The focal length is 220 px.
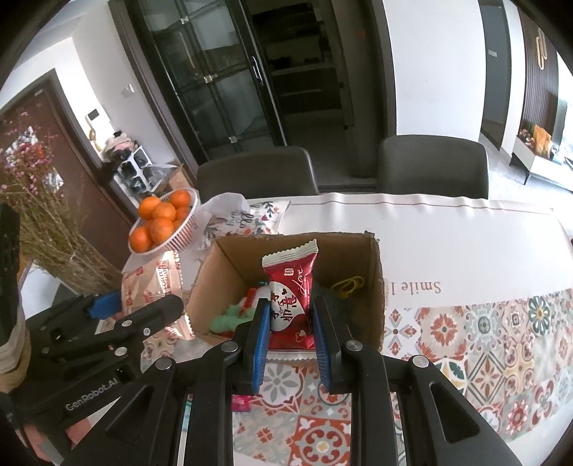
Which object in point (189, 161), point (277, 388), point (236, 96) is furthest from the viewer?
point (189, 161)

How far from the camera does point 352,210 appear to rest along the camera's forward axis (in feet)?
1.647

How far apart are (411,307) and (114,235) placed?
2.269 metres

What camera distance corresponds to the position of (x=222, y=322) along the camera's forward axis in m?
0.302

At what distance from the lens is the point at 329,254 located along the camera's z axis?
0.304 m

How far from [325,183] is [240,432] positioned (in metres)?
1.689

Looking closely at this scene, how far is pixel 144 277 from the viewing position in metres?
0.131

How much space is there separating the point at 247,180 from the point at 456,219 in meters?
0.564

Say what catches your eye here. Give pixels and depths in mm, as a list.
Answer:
- red snack packet (290, 290): 112 mm

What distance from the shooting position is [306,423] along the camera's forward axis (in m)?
0.259

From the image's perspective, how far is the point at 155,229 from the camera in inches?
18.42

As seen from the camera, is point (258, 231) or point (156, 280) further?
point (258, 231)

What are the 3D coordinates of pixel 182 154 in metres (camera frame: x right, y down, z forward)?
(-0.853, -0.731, 1.496)

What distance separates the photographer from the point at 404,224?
442 millimetres

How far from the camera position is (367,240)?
0.269 m

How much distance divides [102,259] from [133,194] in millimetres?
1662

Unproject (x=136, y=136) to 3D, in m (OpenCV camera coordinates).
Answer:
(-1.276, -0.923, 1.341)

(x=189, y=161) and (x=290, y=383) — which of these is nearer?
(x=290, y=383)
